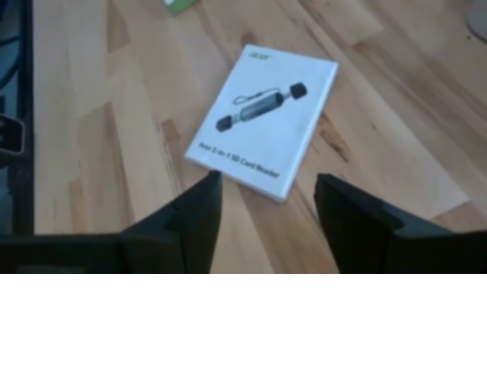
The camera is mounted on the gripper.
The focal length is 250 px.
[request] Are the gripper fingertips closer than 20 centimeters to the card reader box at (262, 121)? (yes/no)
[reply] yes
